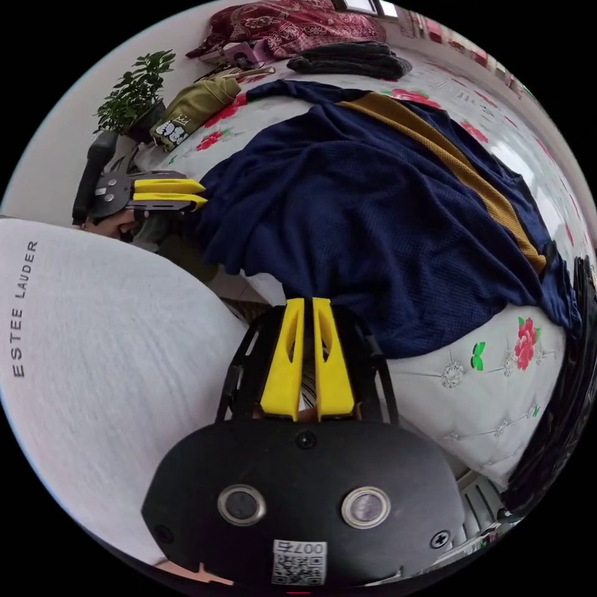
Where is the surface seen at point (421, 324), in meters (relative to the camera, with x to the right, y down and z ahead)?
(0.153, 0.025, 0.187)

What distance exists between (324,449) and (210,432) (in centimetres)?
3.7

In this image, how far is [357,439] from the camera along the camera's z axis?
0.043 metres

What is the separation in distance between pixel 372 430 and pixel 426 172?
0.349 metres

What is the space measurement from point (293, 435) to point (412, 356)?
0.212 metres

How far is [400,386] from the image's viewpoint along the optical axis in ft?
0.670

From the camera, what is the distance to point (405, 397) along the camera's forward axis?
203 millimetres

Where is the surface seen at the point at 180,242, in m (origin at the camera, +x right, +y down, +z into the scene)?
(-0.921, -0.482, 1.113)

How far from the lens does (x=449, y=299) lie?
179 mm

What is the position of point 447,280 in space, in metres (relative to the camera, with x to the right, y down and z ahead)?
(0.194, -0.032, 0.179)

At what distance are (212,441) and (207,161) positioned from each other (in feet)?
1.819

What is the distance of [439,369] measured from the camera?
18.8 centimetres

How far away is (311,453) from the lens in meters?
0.040

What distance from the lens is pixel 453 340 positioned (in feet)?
0.586

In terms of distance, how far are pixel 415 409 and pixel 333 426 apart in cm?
25.4

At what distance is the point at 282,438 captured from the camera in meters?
0.044

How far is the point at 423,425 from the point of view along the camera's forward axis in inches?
7.92
